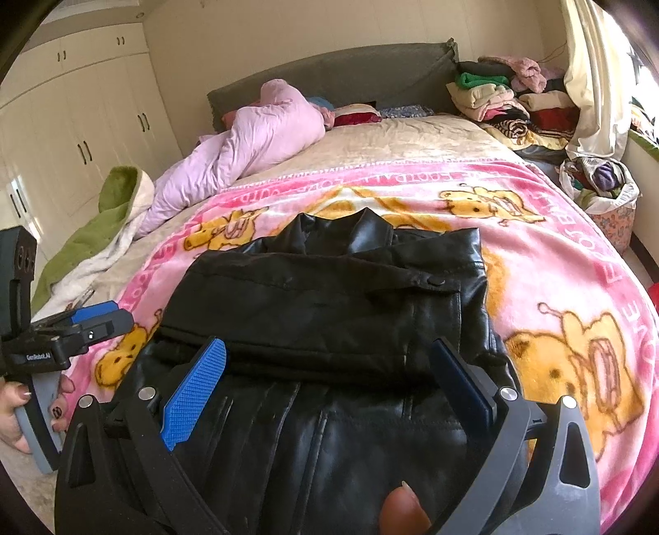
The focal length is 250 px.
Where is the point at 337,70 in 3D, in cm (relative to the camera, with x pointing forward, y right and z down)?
(150.5, 7.3, -153.3)

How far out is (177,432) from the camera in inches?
2.36

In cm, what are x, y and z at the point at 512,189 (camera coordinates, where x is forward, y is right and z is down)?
(44.9, 42.9, -18.5)

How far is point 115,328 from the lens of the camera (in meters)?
0.132

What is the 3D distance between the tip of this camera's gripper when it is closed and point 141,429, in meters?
0.100

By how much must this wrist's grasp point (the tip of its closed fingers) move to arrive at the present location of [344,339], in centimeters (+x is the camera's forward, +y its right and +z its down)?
(9.7, 1.4, 2.8)

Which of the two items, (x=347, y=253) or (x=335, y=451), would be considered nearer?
(x=335, y=451)

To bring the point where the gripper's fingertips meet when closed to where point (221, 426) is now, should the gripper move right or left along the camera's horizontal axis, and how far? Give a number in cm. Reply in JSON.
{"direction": "left", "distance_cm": 10.3}

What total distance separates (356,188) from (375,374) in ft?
1.491

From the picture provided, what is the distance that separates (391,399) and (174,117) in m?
3.186

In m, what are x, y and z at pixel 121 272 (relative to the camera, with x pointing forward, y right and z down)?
(0.591, -0.640, 0.008)

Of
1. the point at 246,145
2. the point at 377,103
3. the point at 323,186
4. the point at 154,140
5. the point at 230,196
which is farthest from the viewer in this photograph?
the point at 154,140

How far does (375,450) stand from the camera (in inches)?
6.45

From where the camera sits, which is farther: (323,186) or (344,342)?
(323,186)

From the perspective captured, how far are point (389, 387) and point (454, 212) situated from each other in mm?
341

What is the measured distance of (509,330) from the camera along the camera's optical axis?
0.707ft

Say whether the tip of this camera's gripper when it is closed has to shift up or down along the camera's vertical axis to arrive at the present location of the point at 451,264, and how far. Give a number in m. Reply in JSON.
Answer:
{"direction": "up", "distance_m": 0.043}

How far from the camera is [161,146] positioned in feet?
6.902

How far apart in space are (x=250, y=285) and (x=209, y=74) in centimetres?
261.9

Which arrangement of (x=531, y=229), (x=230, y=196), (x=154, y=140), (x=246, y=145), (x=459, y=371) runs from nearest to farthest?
(x=459, y=371) → (x=531, y=229) → (x=230, y=196) → (x=246, y=145) → (x=154, y=140)

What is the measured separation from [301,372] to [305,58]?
2263mm

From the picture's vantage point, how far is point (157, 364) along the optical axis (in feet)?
0.878

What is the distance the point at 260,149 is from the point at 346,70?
4.133 feet

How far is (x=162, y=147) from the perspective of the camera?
2119 millimetres

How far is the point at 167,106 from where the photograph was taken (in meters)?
1.987

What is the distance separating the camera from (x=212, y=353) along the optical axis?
0.099 m

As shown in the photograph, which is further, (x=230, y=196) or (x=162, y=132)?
(x=162, y=132)
